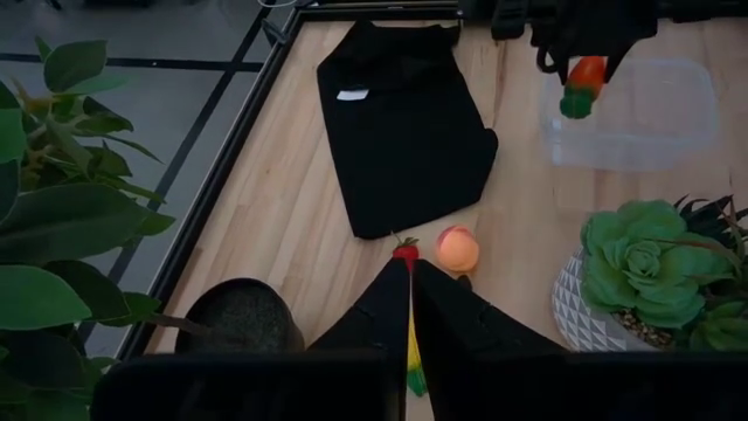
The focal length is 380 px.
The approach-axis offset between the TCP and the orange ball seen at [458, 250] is 0.288 metres.
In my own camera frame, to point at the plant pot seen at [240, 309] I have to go down.
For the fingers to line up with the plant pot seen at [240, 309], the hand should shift 0.155 metres left.
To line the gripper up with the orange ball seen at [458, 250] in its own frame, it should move 0.081 metres right and 0.128 metres down.
